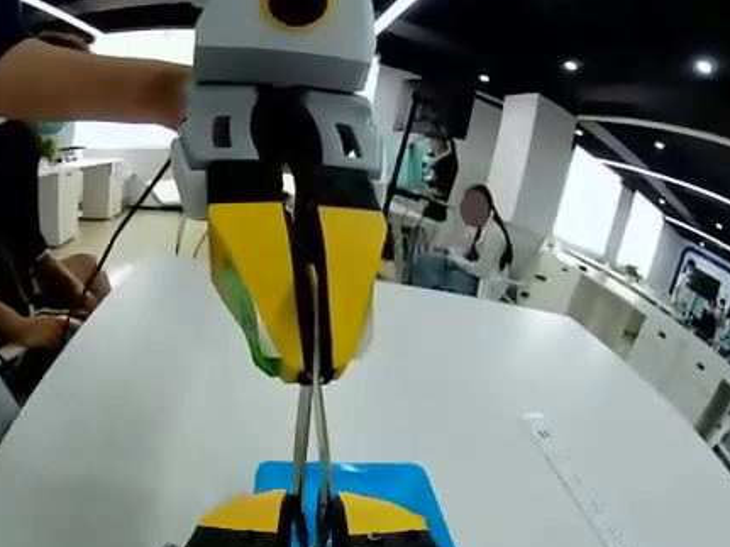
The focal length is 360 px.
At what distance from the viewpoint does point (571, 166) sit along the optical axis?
4.314m

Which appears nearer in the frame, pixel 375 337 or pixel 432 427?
pixel 432 427

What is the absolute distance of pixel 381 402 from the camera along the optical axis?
1.253ft

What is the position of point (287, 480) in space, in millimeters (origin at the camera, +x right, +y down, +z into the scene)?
(-48, 134, 201)

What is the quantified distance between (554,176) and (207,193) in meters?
4.665

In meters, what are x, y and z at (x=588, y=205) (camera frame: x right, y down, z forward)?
(3.318, -1.126, 4.514)

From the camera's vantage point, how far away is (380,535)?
72 millimetres

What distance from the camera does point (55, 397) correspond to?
0.232m

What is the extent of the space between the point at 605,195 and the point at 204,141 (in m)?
5.968

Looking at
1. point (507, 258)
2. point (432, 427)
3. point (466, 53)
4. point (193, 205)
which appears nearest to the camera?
point (193, 205)

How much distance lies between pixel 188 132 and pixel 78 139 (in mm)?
5045

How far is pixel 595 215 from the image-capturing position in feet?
15.014

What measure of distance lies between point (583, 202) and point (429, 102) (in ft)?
12.880

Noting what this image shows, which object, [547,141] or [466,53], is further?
[547,141]

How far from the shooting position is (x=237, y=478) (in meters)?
0.232

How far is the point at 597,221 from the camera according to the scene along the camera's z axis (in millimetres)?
4605

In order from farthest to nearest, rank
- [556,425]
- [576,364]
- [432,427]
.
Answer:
1. [576,364]
2. [556,425]
3. [432,427]

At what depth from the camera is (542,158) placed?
12.392 ft

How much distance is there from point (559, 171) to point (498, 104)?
123.8 cm

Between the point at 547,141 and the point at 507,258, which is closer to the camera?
the point at 507,258

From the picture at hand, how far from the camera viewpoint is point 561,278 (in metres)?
2.884

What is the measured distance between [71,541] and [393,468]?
0.239 metres

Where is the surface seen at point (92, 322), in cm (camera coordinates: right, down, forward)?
(-35.2, 5.1, 36.4)
